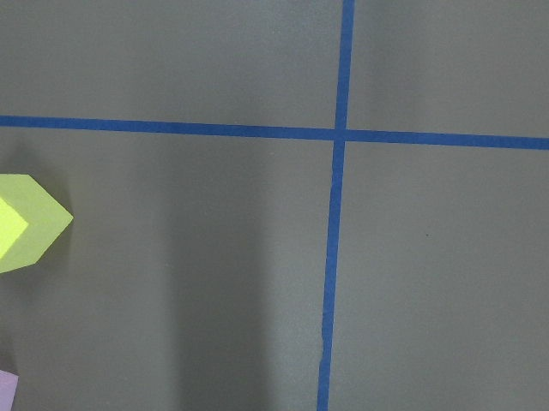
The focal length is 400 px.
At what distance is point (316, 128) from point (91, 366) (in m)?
0.31

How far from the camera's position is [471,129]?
33.9cm

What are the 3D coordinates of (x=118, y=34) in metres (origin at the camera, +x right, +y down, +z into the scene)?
(-0.141, -0.153, 0.356)

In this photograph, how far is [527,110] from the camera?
335 mm

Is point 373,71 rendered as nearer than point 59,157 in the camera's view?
Yes

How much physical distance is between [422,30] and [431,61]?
27 millimetres

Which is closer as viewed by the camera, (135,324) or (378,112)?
(378,112)

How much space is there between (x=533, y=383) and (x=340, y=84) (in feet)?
1.04

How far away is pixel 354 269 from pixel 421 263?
0.193 ft

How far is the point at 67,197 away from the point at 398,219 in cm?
30.4

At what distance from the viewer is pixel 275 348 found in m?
0.36

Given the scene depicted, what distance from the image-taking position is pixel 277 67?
34.8 cm

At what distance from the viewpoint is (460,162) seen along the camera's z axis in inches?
13.46

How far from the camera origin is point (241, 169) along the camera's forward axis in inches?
14.01

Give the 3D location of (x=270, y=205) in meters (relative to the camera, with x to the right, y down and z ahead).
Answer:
(-0.004, 0.002, 0.356)

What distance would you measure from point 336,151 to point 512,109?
0.15 meters

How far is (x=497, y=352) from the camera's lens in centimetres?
35.0

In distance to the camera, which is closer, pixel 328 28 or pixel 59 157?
pixel 328 28

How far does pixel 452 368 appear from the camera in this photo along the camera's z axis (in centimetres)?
35.3

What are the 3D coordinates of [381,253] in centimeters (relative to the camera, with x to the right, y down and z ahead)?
(9.5, 4.4, 35.2)

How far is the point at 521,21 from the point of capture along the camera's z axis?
330mm
